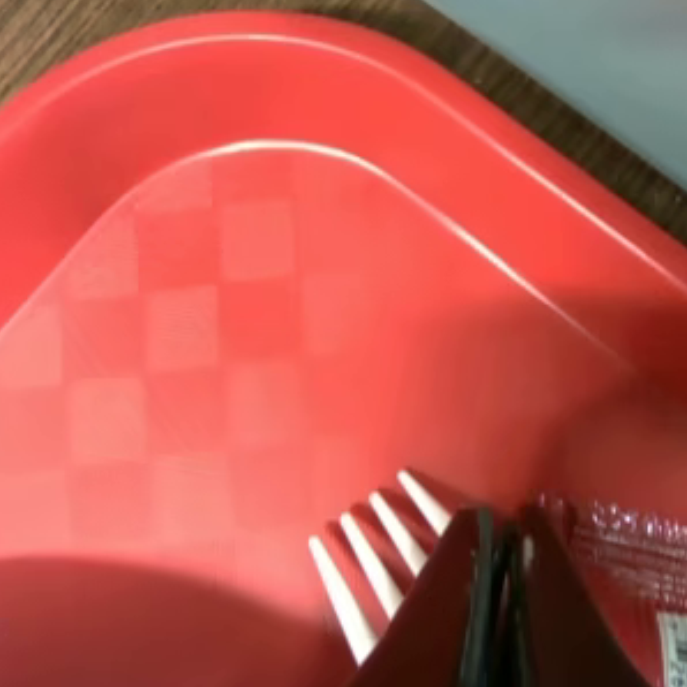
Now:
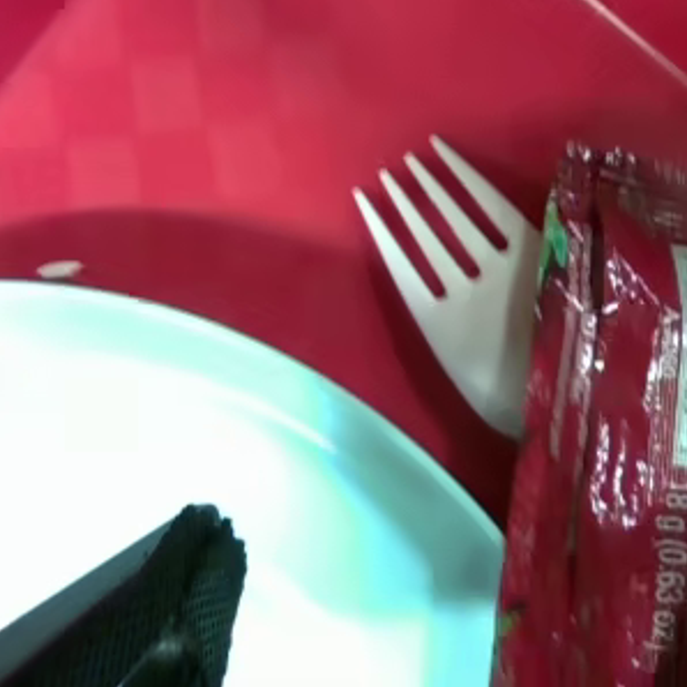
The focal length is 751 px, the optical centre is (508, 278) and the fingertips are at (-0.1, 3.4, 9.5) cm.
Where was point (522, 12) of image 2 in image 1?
[497, 331]
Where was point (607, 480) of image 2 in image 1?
out of view
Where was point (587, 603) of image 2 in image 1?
out of view
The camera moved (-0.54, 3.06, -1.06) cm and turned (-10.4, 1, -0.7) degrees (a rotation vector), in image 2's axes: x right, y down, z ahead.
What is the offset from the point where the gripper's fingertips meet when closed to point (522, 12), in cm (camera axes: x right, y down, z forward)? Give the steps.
Same point in image 1: (497, 331)
Lens distortion: small
With the camera's turn undone = (497, 331) rotated by (10.4, -1, 0.7) degrees = (484, 194)
Parallax in y = 194 − 12 = 182 px
Pixels from centre = 194 − 278 = -84 px
Depth = (focal length × move down − pixels from centre × move ahead) / parallax = (751 × 3.06 − (-84) × (-1.06)) / 182 = (2298.06 − 89.04) / 182 = 2209.02 / 182 = 12.1 cm
Right of the camera = (x − centre x) × depth / focal length = (522 − 508) × 12.1 / 751 = 0.2 cm
Down from the camera = (y − centre y) × depth / focal length = (12 − 278) × 12.1 / 751 = -4.3 cm
Offset = (right, down, depth) − fingertips = (0.2, -4.3, 12.1) − (-0.1, 3.4, 9.5) = (0.3, -7.7, 2.6) cm
Between the fingers? no
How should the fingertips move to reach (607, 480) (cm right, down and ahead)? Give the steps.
Same point in image 1: out of view, so can't triangulate
Estimated depth ≈ 9.8 cm
Right of the camera = (x − centre x) × depth / focal length = (607 − 508) × 9.8 / 751 = 1.3 cm
Down from the camera = (y − centre y) × depth / focal length = (480 − 278) × 9.8 / 751 = 2.6 cm
Offset = (right, down, depth) − fingertips = (1.3, 2.6, 9.8) − (-0.1, 3.4, 9.5) = (1.4, -0.8, 0.3) cm
Between the fingers? maybe
